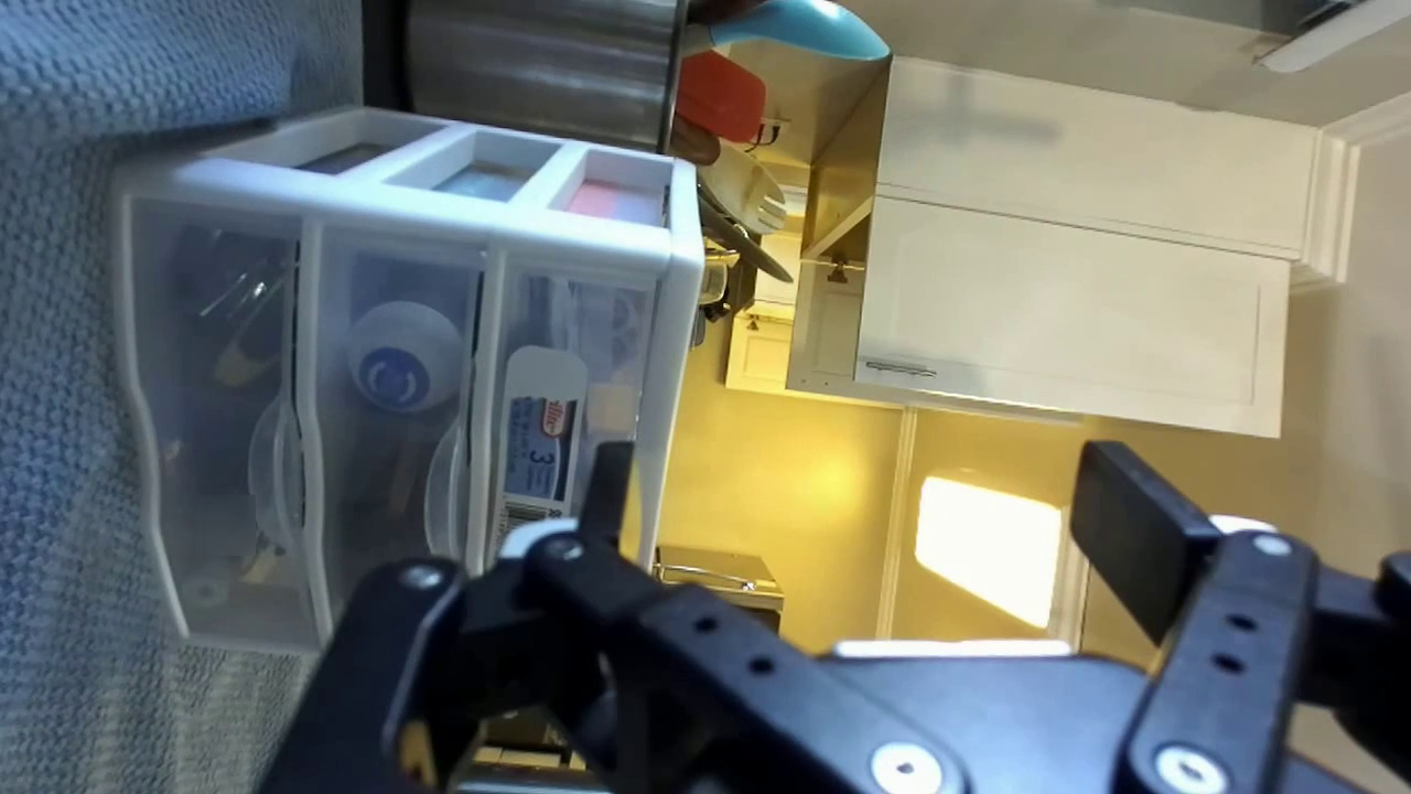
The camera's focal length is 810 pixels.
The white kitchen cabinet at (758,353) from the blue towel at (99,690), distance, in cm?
Close to 395.7 cm.
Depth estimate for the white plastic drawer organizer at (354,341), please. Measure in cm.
Its depth is about 25.0 cm.
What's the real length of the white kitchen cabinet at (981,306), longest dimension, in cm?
Around 95.2 cm long.
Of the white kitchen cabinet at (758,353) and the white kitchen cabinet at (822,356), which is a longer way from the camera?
It's the white kitchen cabinet at (758,353).
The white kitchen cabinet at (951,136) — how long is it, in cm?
Estimated 96.6 cm.
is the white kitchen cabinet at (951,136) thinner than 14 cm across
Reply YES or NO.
NO
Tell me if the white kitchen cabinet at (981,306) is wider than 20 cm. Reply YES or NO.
YES
